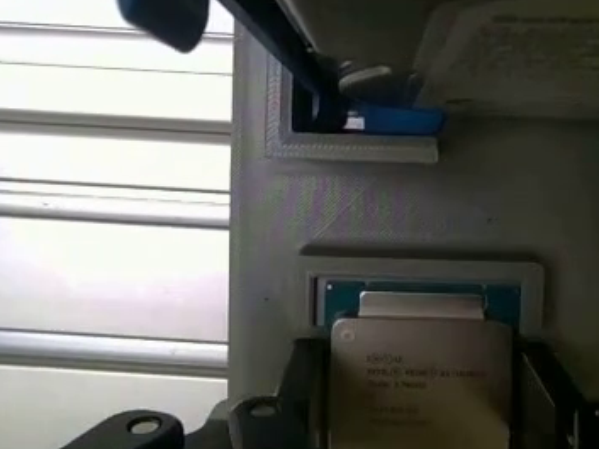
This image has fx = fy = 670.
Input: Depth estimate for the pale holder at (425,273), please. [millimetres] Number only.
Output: 155
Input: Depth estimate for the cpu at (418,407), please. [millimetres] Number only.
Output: 149
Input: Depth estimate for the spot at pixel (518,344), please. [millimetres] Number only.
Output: 148
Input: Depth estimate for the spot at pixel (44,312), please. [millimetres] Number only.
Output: 184
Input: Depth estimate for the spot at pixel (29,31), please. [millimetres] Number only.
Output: 176
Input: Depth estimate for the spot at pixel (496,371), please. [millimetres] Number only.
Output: 146
